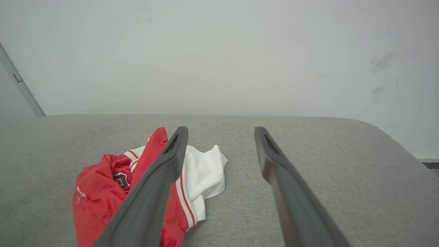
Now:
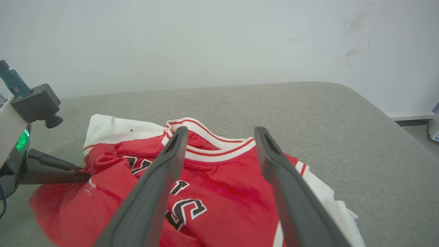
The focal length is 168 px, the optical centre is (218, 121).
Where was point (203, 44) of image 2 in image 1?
[230, 74]
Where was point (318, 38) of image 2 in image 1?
[344, 75]
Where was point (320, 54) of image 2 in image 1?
[345, 90]
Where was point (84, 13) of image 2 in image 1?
[125, 39]
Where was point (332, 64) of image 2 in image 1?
[358, 100]
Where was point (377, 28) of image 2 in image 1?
[404, 68]
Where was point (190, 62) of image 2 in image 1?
[215, 89]
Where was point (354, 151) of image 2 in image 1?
[388, 201]
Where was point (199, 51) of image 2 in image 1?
[225, 80]
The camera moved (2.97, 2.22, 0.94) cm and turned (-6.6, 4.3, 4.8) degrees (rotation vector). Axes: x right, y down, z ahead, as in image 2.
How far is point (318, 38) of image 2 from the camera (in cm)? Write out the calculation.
In image 1: (344, 75)
Lens distortion: small
Corrected for the turn = (344, 75) rotated by (6.6, -4.3, -4.8) degrees = (325, 46)
Shift in y = 46 - 38 = 8 px, too small to triangulate
Depth: about 53.0 cm
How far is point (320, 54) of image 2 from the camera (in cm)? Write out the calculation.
In image 1: (345, 90)
Lens distortion: small
Corrected for the turn = (345, 90) rotated by (6.6, -4.3, -4.8) degrees = (326, 62)
Shift in y = 62 - 54 = 8 px, too small to triangulate
Depth: about 56.2 cm
